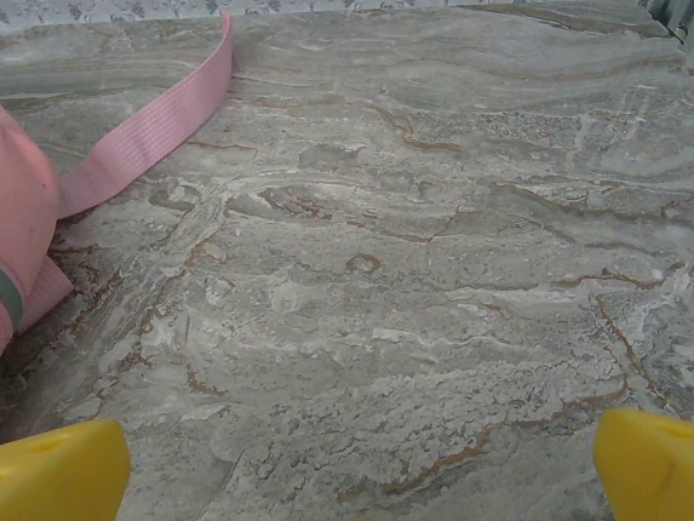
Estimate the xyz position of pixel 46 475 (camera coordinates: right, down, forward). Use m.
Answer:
(-0.046, 0.033, 0.073)

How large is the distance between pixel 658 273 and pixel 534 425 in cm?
9.4

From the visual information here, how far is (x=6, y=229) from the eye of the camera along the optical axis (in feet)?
0.504

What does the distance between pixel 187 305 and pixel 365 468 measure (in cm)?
9.6

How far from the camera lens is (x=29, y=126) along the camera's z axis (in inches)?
11.20

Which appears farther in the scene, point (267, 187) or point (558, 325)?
point (267, 187)

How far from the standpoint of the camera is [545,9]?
1.204 feet

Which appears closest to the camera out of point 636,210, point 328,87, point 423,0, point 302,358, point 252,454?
point 252,454

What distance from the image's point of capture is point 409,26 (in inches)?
13.92

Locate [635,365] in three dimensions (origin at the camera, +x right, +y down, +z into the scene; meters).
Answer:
(0.105, 0.038, 0.170)

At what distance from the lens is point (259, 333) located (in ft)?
0.607

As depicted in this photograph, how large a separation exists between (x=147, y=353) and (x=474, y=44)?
29.4cm

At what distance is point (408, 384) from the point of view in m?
0.169

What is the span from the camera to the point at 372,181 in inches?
9.48

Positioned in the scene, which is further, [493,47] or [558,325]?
[493,47]

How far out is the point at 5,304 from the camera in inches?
5.73

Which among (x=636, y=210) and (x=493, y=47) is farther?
(x=493, y=47)

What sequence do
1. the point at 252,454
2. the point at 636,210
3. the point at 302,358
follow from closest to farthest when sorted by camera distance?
the point at 252,454 → the point at 302,358 → the point at 636,210

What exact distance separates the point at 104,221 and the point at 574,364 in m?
0.216

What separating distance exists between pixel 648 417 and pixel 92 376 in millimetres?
175

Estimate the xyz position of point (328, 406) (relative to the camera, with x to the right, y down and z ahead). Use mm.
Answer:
(-6, 51, 165)

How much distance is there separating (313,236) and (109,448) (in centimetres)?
13.9

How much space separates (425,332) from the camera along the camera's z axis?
0.598 feet
